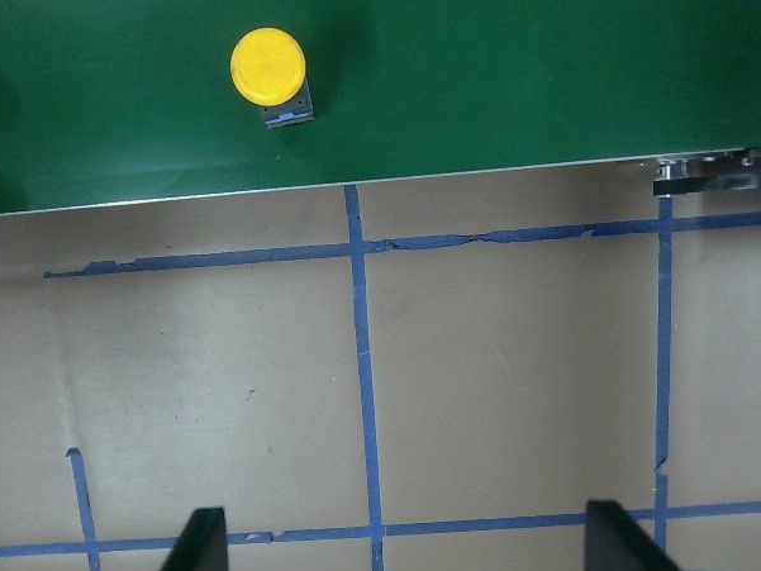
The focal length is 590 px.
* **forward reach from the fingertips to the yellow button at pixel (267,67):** 18.8 cm
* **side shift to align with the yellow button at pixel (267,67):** 6.3 cm left
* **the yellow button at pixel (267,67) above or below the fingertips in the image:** above
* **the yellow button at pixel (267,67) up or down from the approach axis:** up
